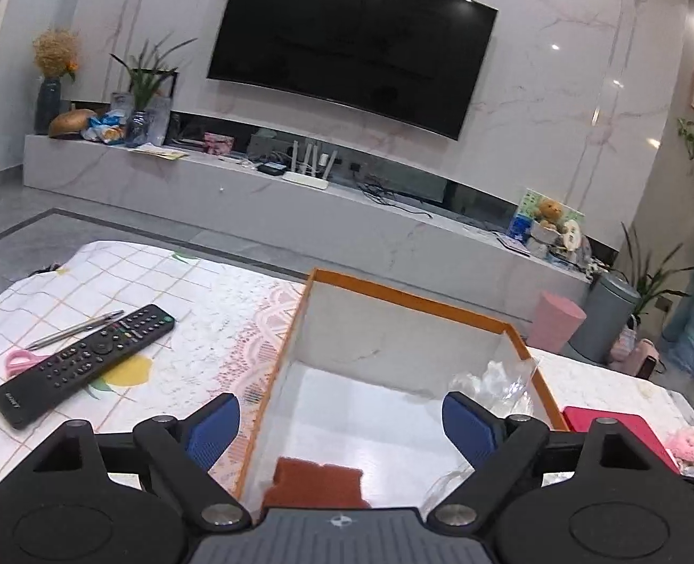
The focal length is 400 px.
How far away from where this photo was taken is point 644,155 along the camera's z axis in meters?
1.629

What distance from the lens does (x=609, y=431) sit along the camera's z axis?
75 millimetres

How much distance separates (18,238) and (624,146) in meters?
2.856

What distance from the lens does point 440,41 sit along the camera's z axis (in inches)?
57.07

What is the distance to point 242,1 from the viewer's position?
4.631ft

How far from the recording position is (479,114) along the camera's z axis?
166.4 cm

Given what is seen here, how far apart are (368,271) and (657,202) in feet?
5.657

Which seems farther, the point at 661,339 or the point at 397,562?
the point at 661,339

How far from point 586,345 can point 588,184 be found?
2.688ft

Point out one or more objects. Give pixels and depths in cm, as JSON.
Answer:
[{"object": "sponge", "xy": [317, 486], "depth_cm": 24.0}, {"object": "box", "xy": [407, 300], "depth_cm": 37.6}]

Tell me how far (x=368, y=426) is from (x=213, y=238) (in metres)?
1.462

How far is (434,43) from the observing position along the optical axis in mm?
1457

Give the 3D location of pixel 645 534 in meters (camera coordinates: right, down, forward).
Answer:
(0.051, 0.042, 0.042)

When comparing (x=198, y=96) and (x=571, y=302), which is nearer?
(x=571, y=302)

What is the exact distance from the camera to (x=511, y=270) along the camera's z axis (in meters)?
1.691

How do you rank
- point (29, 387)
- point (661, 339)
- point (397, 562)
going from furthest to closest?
point (661, 339) → point (29, 387) → point (397, 562)

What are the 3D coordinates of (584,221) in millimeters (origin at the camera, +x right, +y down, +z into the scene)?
(1246, -332, 1818)

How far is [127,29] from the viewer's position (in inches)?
60.28
